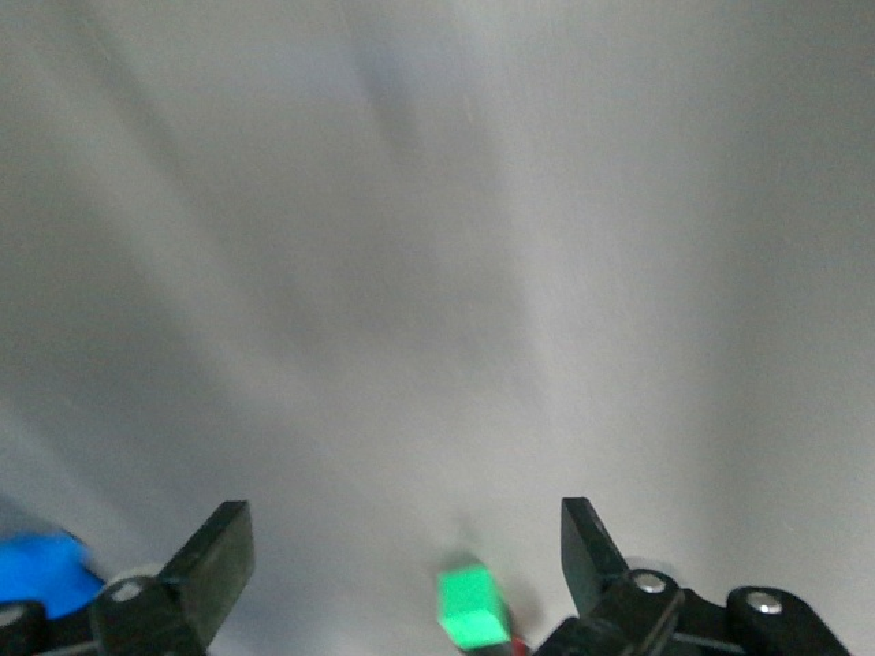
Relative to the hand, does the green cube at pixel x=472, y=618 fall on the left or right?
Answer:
Right, judging by the image.
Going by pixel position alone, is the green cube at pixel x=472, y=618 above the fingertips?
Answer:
No.
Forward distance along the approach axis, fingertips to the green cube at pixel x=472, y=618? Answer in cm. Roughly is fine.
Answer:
17cm.
